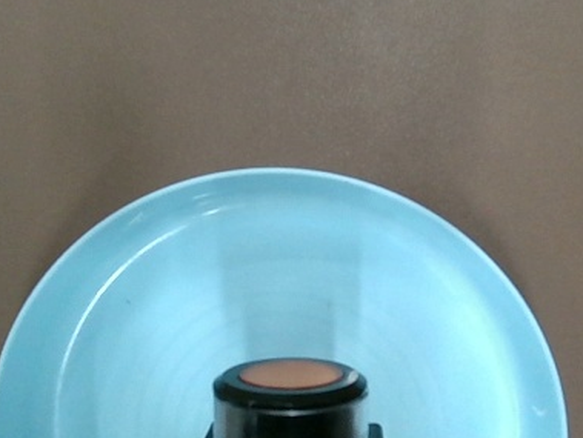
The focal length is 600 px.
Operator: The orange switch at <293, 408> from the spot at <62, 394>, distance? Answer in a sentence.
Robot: The segment joining the orange switch at <293, 408> and the spot at <62, 394> has a length of 0.118 m.
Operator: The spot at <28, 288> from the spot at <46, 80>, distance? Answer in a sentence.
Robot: The segment joining the spot at <28, 288> and the spot at <46, 80> has a length of 0.070 m.
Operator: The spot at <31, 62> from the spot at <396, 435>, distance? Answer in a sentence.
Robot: The segment joining the spot at <31, 62> and the spot at <396, 435> has a length of 0.174 m.
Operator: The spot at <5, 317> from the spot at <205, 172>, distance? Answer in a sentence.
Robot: The segment joining the spot at <5, 317> and the spot at <205, 172> has a length of 0.086 m.
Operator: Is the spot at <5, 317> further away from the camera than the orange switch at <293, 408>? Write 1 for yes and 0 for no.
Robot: 1
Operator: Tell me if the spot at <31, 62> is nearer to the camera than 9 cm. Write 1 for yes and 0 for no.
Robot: 0
